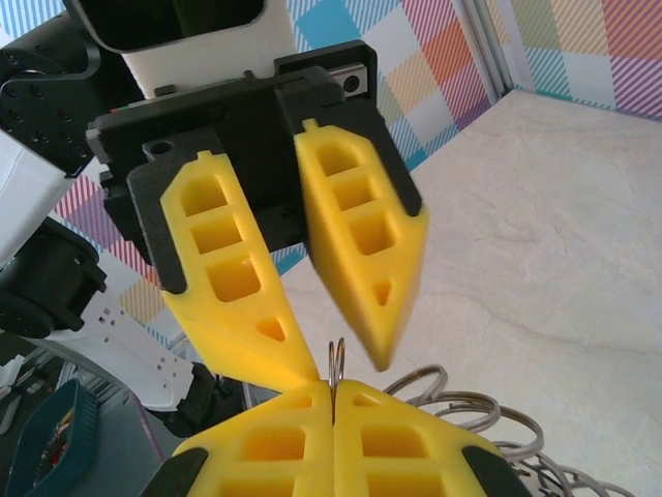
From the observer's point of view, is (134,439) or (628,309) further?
(134,439)

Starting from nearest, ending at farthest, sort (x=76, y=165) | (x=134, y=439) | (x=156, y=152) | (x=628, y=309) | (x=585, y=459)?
1. (x=156, y=152)
2. (x=76, y=165)
3. (x=585, y=459)
4. (x=628, y=309)
5. (x=134, y=439)

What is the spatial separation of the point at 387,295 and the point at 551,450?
0.40 m

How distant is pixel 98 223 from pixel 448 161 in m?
0.65

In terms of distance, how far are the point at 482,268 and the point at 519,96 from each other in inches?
16.03

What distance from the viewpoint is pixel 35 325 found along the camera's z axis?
381mm

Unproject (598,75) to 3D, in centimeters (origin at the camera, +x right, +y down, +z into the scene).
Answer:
(42.0, -26.9, 62.1)

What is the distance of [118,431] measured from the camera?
2.613 ft

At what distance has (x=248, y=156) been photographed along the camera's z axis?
0.14m

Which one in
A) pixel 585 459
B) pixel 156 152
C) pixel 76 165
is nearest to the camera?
pixel 156 152

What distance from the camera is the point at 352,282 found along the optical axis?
3.91 inches

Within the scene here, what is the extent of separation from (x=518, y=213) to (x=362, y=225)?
1.835 feet

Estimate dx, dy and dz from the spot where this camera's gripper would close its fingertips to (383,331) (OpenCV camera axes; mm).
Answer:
(12, -16, 0)

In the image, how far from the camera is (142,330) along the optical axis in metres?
0.49

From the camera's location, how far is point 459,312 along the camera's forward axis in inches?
21.36

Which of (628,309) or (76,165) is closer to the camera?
(76,165)

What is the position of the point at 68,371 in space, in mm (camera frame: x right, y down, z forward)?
(-701, 330, 1097)

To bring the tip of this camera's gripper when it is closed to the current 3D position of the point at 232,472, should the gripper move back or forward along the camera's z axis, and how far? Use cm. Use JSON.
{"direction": "back", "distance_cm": 3.4}

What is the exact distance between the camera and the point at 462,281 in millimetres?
572

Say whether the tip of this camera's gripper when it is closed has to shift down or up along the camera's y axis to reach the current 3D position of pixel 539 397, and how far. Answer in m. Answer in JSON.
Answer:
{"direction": "down", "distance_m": 0.119}

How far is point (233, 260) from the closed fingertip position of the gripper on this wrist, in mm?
40

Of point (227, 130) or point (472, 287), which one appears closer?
point (227, 130)

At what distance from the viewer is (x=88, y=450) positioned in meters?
0.77

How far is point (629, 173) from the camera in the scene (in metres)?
0.53

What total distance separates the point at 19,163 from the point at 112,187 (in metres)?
0.15

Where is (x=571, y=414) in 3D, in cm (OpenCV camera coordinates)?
(24.2, 16.2, 39.7)
